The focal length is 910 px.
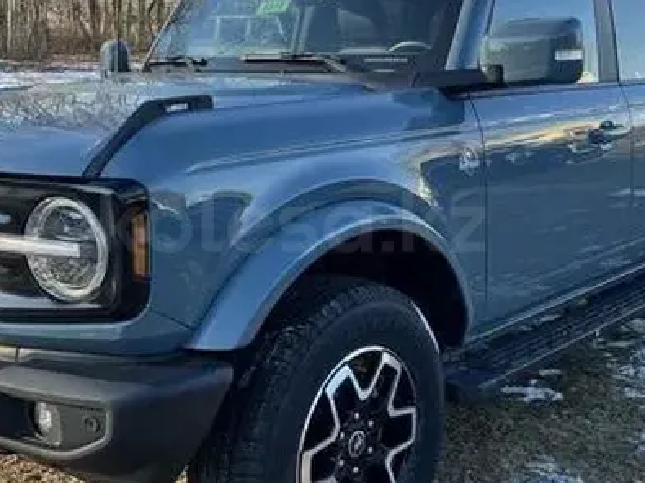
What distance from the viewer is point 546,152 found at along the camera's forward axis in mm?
3377

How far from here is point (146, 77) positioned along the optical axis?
359cm

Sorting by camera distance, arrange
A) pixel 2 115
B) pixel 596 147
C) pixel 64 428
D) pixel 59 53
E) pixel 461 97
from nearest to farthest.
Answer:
pixel 64 428 < pixel 2 115 < pixel 461 97 < pixel 596 147 < pixel 59 53

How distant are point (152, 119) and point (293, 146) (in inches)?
16.2

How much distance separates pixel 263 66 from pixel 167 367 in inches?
60.1

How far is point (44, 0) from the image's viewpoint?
121 feet

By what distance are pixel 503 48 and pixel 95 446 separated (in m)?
1.78

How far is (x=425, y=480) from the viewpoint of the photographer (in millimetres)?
2875

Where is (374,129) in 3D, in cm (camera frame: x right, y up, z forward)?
(15, 33, 271)

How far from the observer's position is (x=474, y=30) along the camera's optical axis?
124 inches

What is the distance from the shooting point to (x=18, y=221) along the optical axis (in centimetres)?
219

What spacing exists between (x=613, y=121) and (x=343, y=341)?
1910 mm

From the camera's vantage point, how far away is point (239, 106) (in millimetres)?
2495

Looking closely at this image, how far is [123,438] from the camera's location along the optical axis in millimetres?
2080

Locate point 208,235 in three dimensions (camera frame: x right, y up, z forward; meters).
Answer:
(-0.28, 0.01, 2.22)

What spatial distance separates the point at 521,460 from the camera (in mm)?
3522

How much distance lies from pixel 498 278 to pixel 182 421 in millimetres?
1481

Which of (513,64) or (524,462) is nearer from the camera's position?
(513,64)

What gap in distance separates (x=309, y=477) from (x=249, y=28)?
189 centimetres

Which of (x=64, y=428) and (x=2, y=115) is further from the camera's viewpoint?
(x=2, y=115)

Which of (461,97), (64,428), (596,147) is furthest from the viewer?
(596,147)

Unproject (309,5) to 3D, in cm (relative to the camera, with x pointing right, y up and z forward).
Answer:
(-5, 91, 350)
